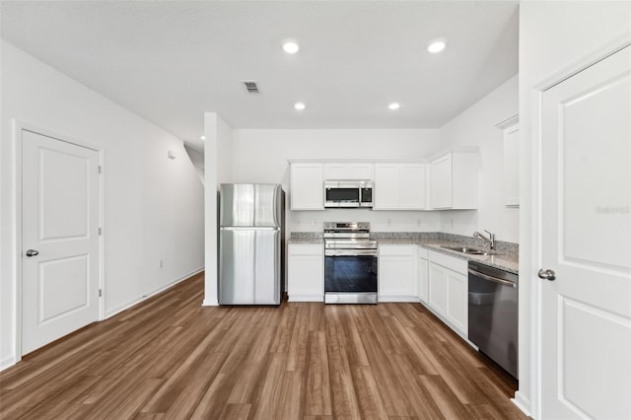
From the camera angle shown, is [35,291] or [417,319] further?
[417,319]

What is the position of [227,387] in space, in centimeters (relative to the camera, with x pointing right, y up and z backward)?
(-66, -134, -196)

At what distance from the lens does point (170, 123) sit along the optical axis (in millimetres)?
4184

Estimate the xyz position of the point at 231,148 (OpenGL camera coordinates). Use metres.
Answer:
(-1.42, 1.04, -4.39)

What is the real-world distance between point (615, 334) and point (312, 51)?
2687 mm

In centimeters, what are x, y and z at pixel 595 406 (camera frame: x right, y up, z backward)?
(143, -100, -132)

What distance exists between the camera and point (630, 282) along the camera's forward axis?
3.84 feet

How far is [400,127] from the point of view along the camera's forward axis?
14.6 feet

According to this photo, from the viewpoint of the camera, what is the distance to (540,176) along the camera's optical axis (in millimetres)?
1630

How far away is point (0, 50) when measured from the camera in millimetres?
2164

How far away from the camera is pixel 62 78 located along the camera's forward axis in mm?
2719

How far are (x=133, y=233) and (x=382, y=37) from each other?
3953 mm

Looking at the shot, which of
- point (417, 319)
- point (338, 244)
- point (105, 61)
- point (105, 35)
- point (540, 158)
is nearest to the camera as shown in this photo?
point (540, 158)

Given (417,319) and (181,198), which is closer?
(417,319)

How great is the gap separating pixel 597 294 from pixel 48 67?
15.2 ft

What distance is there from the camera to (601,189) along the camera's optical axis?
4.27 feet

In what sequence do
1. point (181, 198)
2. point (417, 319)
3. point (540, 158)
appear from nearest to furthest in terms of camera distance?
point (540, 158)
point (417, 319)
point (181, 198)

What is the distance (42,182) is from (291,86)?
8.70ft

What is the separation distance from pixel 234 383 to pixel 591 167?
8.75ft

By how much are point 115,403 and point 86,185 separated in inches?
93.1

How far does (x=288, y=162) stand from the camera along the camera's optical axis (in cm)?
419

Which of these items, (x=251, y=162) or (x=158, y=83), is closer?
(x=158, y=83)

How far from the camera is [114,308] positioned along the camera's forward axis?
3361 mm
